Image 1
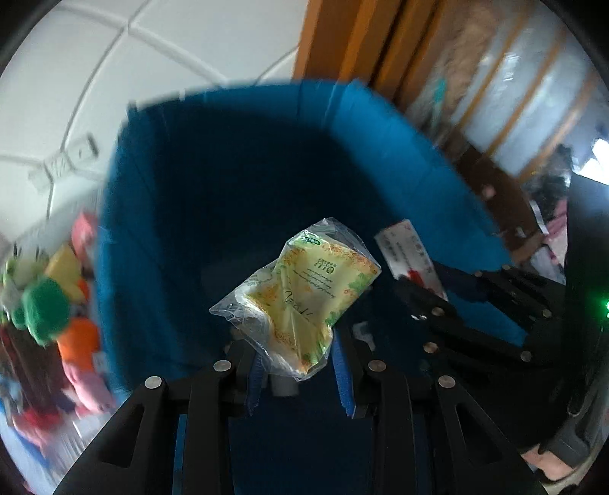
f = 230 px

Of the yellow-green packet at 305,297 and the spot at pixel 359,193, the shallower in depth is the yellow-green packet at 305,297.
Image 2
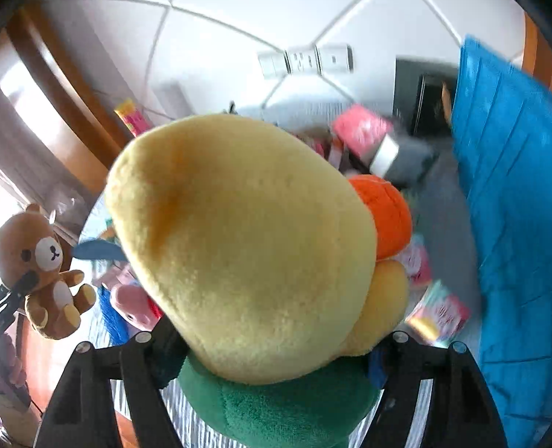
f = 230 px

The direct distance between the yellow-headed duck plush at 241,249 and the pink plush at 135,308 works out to 0.363 metres.
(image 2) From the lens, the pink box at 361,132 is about 0.373 metres away.
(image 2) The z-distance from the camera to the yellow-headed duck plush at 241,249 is 0.058 metres.
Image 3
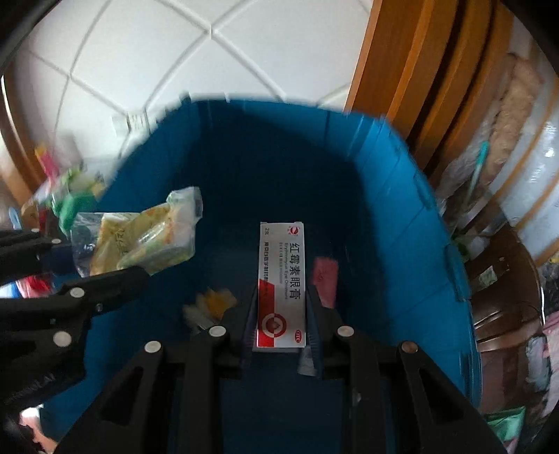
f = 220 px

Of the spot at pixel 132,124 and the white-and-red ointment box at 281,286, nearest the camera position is the white-and-red ointment box at 281,286.
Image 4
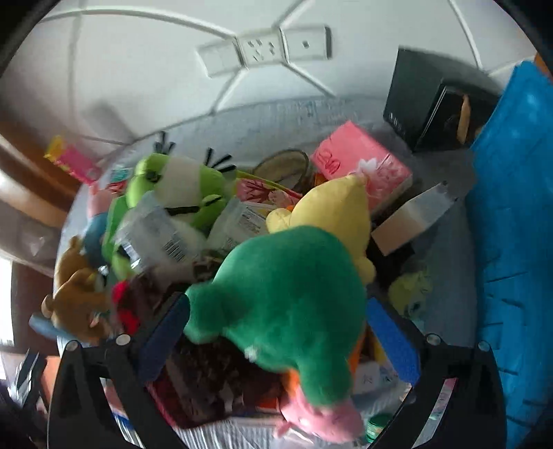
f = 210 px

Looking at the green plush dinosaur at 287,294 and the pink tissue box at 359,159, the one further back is the pink tissue box.
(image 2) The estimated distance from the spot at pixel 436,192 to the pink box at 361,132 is 0.195 metres.
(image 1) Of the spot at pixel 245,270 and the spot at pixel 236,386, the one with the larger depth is the spot at pixel 245,270.
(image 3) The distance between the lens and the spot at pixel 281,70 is 0.508 metres.
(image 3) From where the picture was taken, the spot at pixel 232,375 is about 0.063 metres away.
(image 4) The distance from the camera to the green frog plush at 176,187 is 0.260 metres.
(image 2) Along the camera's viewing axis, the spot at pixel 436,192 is 0.368 metres out.
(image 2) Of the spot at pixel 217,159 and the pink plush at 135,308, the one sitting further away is the pink plush at 135,308.
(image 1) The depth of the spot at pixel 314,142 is 0.456 metres.
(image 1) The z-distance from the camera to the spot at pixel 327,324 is 0.104 metres.
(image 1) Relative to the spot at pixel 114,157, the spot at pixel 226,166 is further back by 0.245 metres.
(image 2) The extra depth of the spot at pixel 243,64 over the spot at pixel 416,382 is 0.481 metres.
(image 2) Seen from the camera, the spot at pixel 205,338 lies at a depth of 0.060 metres.
